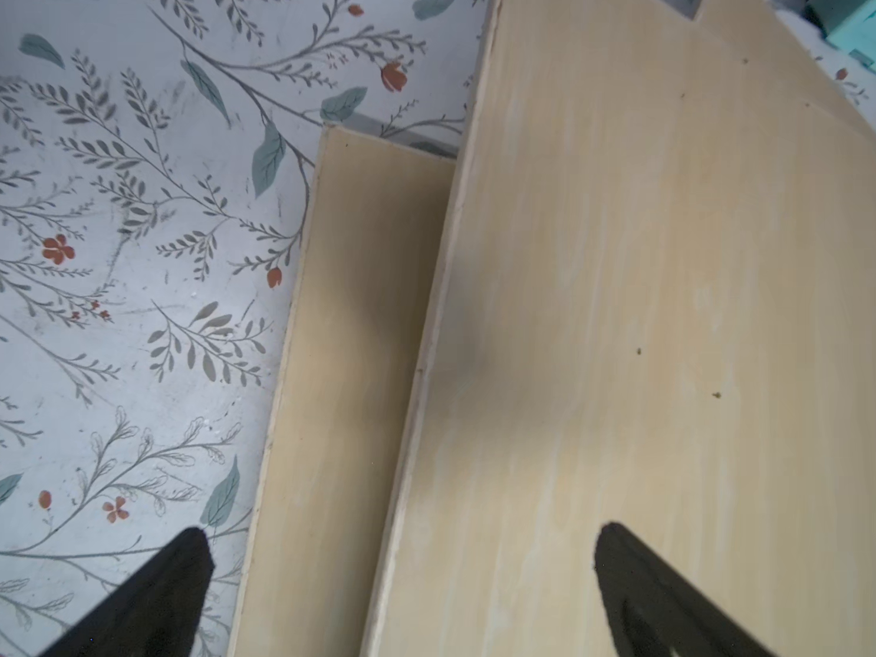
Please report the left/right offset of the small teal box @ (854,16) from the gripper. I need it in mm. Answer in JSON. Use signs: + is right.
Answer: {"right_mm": 307}
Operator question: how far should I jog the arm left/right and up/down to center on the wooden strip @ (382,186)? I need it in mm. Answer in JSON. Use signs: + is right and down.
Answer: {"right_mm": -9, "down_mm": -54}
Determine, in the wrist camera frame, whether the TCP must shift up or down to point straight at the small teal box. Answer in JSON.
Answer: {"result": "up"}
